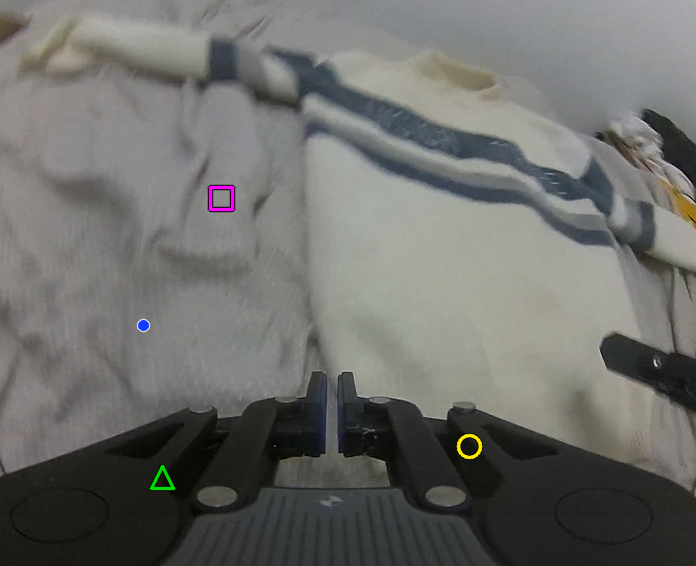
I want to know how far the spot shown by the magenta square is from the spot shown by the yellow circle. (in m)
0.268
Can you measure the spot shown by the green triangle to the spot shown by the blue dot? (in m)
0.191
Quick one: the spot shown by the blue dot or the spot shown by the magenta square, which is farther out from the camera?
spot shown by the magenta square
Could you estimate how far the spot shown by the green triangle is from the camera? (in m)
0.059
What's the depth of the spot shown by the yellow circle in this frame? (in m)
0.080
